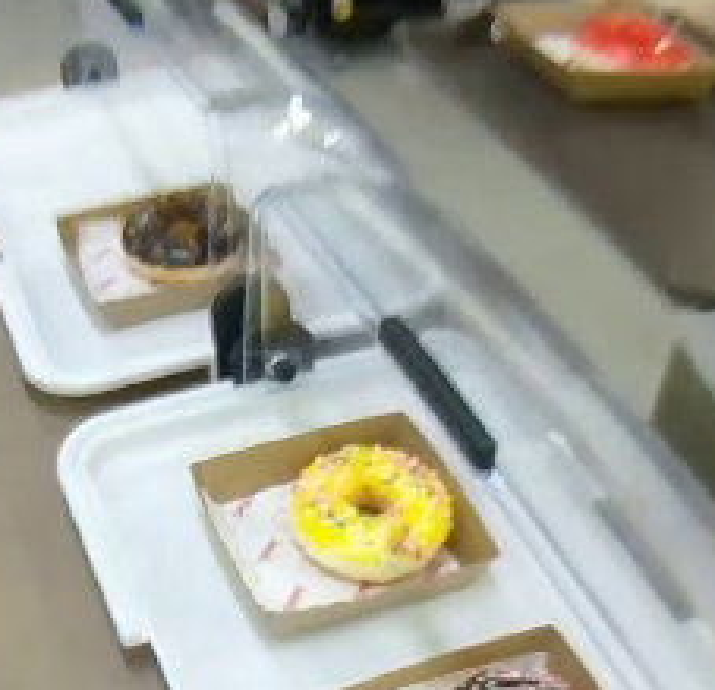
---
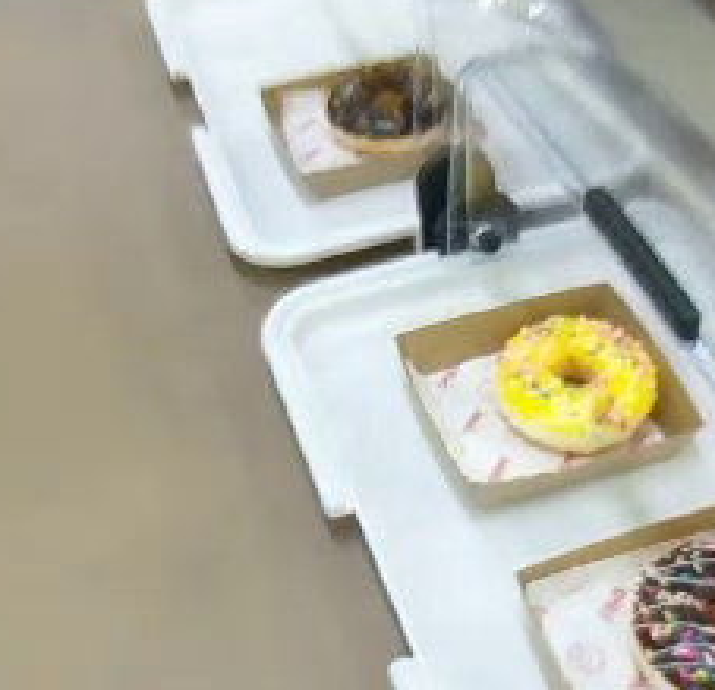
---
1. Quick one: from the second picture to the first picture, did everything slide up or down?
Down.
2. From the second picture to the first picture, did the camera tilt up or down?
Up.
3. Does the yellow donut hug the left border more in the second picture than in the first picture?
No.
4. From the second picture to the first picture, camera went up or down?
Up.
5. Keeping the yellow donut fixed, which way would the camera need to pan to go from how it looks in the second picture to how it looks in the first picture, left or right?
Right.
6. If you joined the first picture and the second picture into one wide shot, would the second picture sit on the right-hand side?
No.
